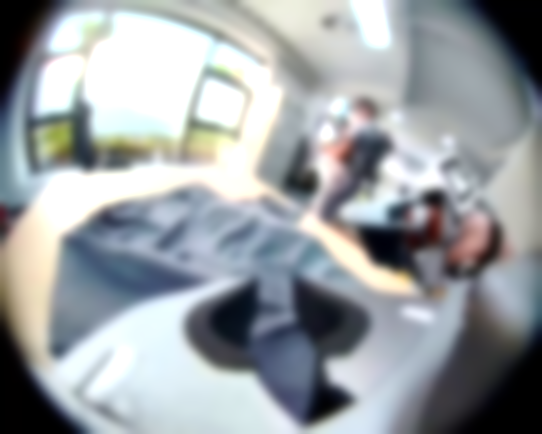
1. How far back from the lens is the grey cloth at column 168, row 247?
The depth is 0.17m.
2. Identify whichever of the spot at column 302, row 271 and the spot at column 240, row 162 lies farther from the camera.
The spot at column 240, row 162, by depth.
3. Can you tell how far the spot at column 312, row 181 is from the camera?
It's about 3.43m away.
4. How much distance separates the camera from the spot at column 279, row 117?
The camera is 1.65m from the spot at column 279, row 117.
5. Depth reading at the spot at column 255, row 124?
1.79m or so.
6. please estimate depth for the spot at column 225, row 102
Maybe 1.63m.
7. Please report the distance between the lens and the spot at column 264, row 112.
That's 1.64m.
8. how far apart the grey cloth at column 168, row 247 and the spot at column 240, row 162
2.24m
